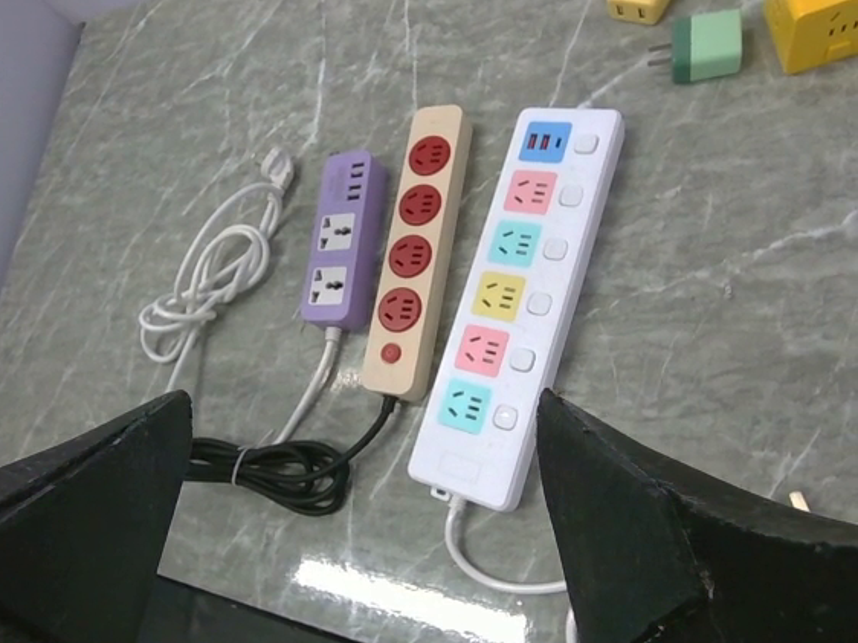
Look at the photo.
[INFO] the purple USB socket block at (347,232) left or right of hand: left
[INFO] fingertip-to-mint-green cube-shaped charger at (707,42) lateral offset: right 234mm
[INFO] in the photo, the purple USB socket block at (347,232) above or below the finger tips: above
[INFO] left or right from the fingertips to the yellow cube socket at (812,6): right
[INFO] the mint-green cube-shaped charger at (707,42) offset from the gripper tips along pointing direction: 349mm
